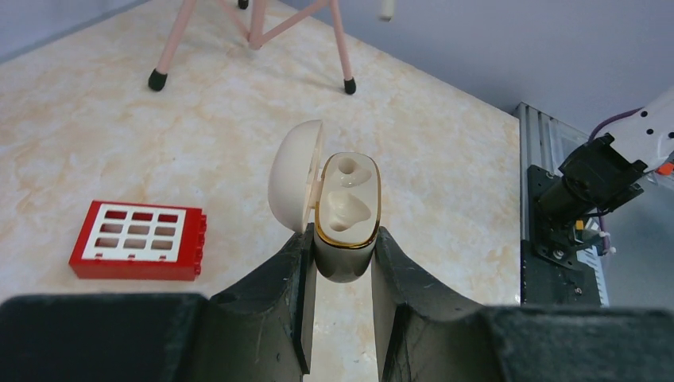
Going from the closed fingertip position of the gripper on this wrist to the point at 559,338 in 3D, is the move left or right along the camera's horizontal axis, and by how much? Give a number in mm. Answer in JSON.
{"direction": "right", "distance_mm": 21}

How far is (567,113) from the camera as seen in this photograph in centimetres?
73.6

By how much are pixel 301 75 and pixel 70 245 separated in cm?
40.5

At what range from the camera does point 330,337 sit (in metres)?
0.335

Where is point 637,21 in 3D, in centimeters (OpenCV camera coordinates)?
(51.2, -29.4, 59.1)

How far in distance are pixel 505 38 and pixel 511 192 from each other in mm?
328

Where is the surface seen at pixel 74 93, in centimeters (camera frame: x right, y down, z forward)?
(-33.2, -12.0, 41.9)

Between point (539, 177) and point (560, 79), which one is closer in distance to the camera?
point (539, 177)

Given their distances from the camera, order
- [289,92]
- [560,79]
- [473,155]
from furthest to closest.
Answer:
1. [560,79]
2. [473,155]
3. [289,92]

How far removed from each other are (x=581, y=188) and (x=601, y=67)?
0.350 m

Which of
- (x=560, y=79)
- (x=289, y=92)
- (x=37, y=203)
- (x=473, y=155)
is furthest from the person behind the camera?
(x=560, y=79)

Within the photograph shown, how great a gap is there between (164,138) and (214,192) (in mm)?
100

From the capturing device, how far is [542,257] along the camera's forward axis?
47.8 centimetres

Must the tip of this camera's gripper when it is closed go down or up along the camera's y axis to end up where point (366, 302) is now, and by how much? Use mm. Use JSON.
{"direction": "down", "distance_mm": 100}

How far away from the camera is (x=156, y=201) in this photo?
36.6 centimetres

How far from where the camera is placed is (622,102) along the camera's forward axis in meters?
0.686

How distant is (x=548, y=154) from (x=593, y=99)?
0.173 meters

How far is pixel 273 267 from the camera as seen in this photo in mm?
99

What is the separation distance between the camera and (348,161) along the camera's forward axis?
13.6 centimetres

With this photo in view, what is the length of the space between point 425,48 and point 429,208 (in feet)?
1.380

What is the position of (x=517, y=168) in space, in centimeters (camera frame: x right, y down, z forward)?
(30.9, -4.0, 60.2)

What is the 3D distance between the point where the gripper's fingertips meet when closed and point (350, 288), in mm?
240

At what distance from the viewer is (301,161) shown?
0.373 feet

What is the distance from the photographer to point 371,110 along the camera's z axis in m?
0.579

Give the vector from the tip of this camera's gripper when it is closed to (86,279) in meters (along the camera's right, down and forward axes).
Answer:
(-0.228, 0.060, 0.153)

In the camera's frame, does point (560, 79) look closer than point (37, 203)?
No
